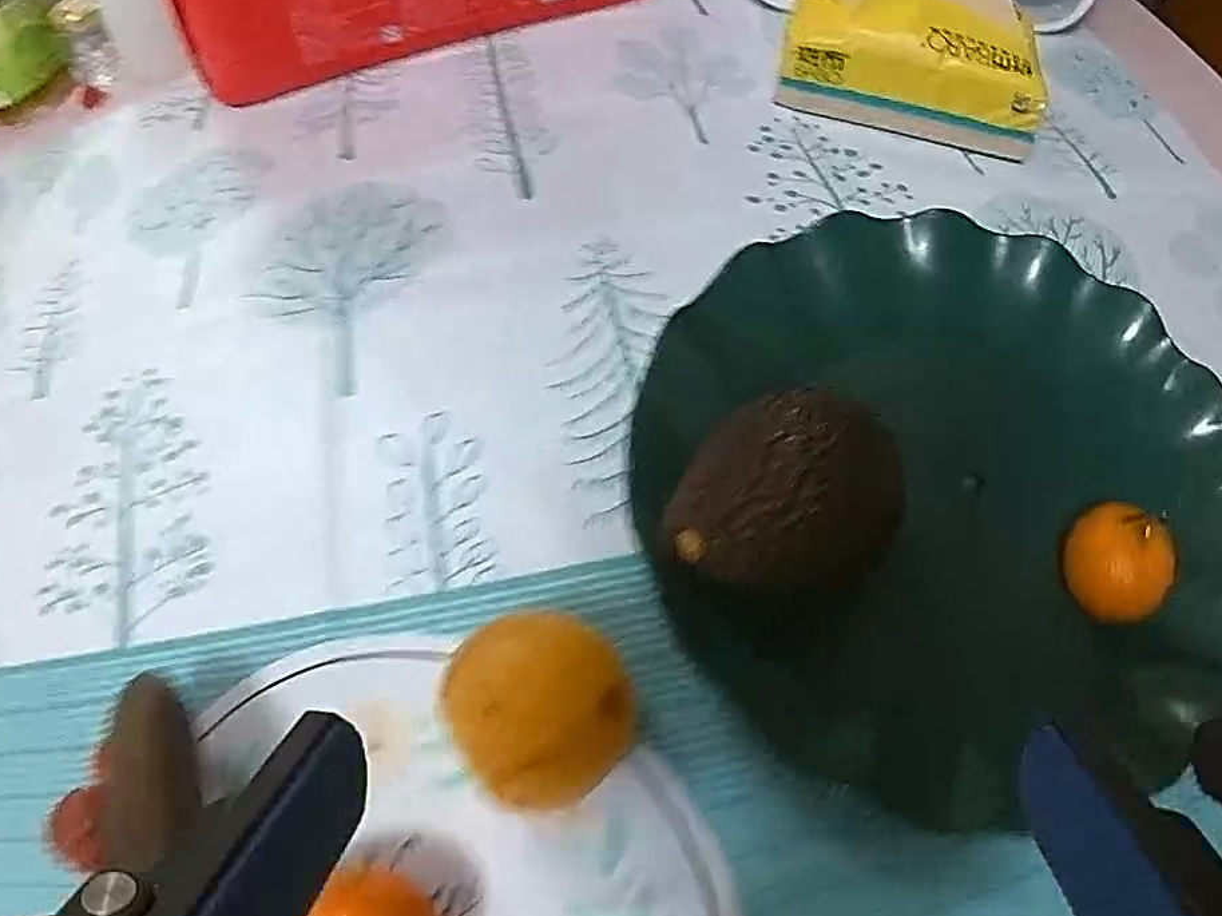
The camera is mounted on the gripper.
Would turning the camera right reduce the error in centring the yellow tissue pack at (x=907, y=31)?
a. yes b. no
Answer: a
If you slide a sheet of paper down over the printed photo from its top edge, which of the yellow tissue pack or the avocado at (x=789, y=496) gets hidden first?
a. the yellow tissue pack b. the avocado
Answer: a
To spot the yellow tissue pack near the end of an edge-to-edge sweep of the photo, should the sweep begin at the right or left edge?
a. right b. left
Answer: b
